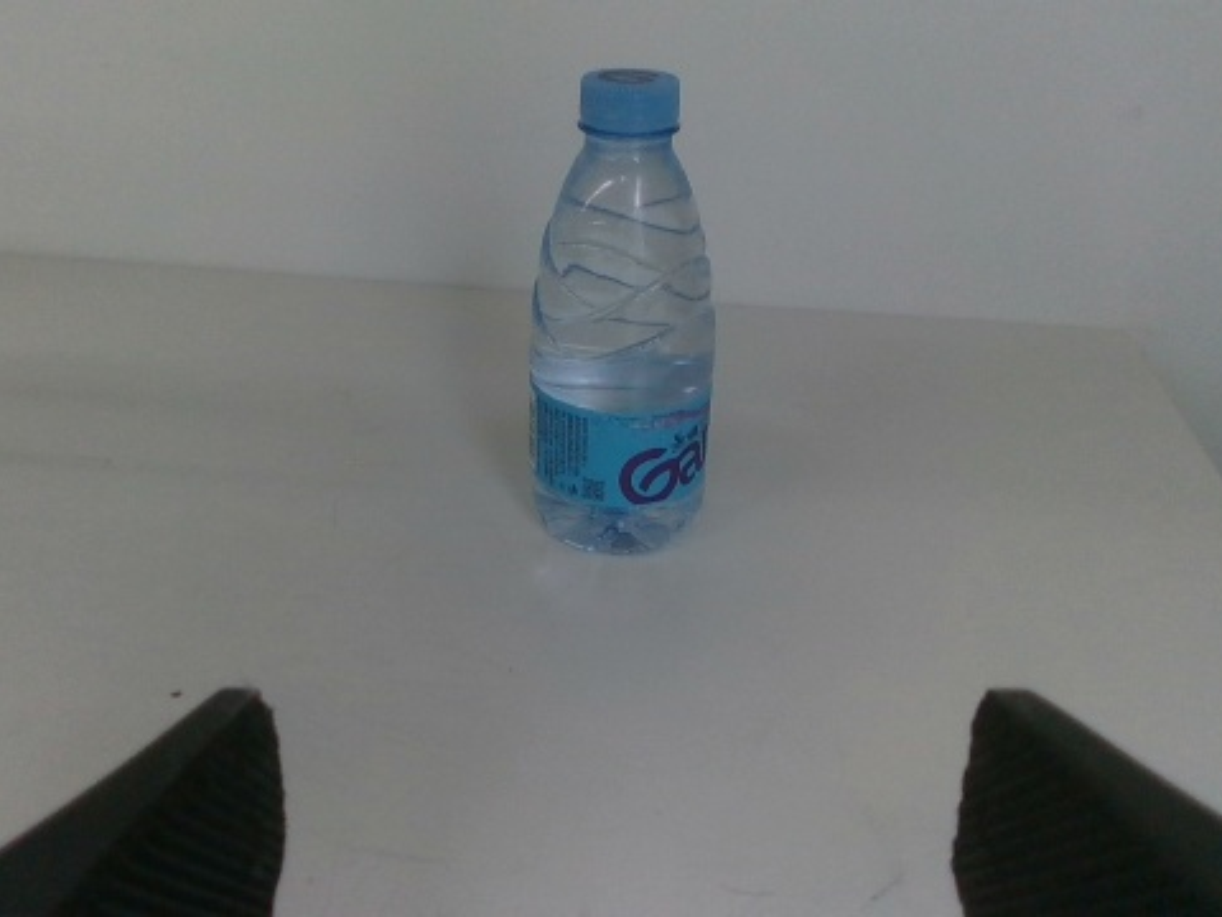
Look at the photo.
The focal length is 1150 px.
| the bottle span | 166 millimetres |
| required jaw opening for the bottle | 61 millimetres |
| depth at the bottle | 382 millimetres |
